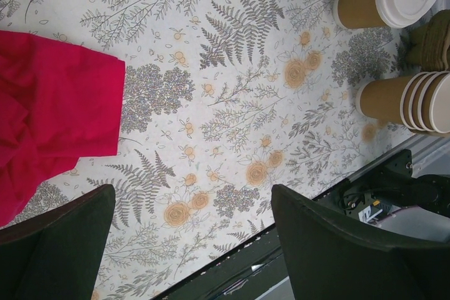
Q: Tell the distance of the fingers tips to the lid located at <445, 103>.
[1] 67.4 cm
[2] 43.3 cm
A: [2]
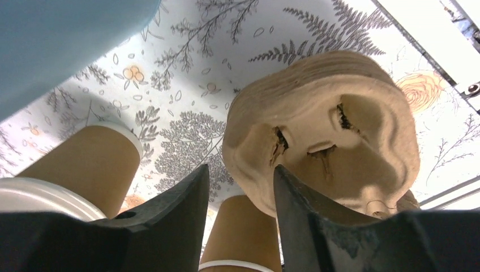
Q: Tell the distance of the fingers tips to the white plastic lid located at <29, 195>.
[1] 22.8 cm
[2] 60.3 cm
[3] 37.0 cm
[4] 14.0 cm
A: [4]
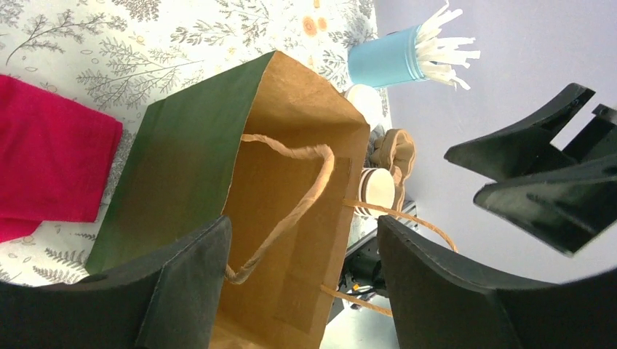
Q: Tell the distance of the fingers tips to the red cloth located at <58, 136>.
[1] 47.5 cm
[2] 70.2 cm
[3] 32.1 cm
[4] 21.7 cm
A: [3]
